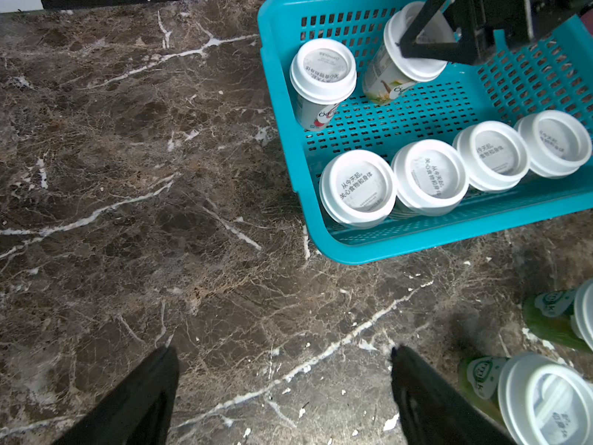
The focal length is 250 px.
The turquoise basket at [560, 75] is positioned to the gripper's right.
Aligning the claw with the yogurt cup at [323, 67] in the gripper's own frame takes 4.4 centimeters to the right and 10.0 centimeters up.
Measured in the wrist cam image, the turquoise basket's vertical distance from the end effector's aim line is 9.4 centimeters up.
From the lens, the turquoise basket is about 28.3 centimeters away.
